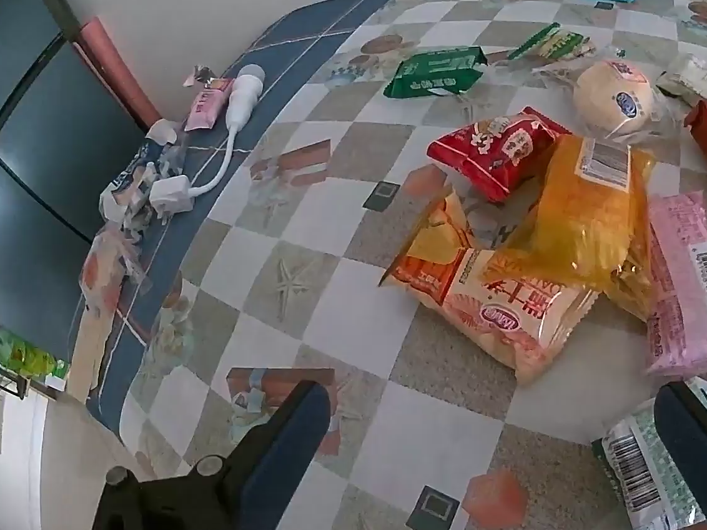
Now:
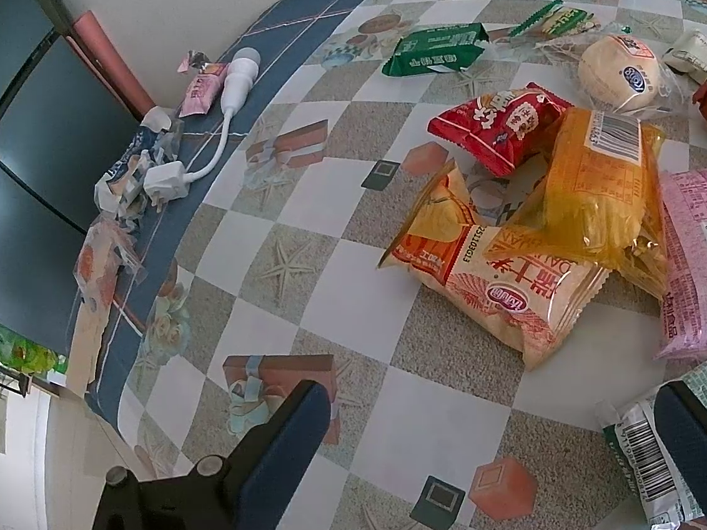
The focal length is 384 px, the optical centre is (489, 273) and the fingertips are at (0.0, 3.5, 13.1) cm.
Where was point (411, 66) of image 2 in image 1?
[412, 88]
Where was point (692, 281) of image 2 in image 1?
[677, 302]
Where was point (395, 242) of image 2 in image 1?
[395, 263]
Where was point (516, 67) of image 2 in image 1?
[514, 91]
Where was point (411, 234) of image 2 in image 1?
[410, 255]
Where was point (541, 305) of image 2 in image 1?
[532, 325]
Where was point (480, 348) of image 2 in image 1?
[475, 365]
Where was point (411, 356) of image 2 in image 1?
[409, 372]
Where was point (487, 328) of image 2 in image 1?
[481, 346]
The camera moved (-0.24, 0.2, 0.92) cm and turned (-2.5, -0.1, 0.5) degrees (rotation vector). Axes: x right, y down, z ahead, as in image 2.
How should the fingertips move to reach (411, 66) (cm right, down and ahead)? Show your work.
Same point in image 1: (412, 88)
Lens distortion: too large to triangulate
Estimated depth: about 27.9 cm
Right of the camera: about -6.5 cm
Down from the camera: about -17.1 cm
Offset = (right, down, depth) - fingertips = (-6.5, -17.1, 27.9) - (0.0, 3.5, 13.1) = (-6.5, -20.6, 14.8) cm
Would the fingertips close on that exact spot? no
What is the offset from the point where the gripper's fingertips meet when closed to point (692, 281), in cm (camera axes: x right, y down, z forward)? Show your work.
Same point in image 1: (677, 302)
Lens distortion: too large to triangulate
Estimated depth: about 14.7 cm
Right of the camera: about 8.6 cm
Down from the camera: about 0.3 cm
Offset = (right, down, depth) - fingertips = (8.6, 0.3, 14.7) - (0.0, 3.5, 13.1) = (8.6, -3.2, 1.6) cm
Would the fingertips close on that exact spot? no
